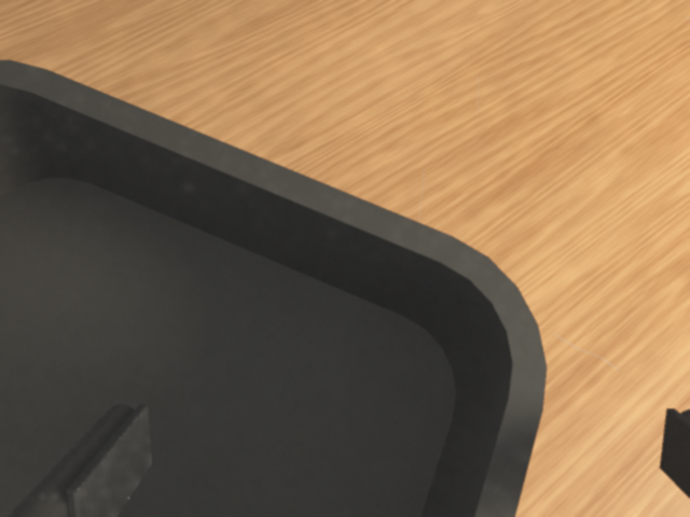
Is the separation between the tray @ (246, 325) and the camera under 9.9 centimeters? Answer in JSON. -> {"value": false}
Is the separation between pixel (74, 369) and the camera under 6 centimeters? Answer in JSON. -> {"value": false}
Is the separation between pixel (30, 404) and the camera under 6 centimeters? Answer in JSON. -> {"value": false}
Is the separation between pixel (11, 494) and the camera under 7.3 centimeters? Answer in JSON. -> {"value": false}
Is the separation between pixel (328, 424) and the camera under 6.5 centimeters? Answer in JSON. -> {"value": false}
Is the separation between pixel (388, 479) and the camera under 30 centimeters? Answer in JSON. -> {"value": true}
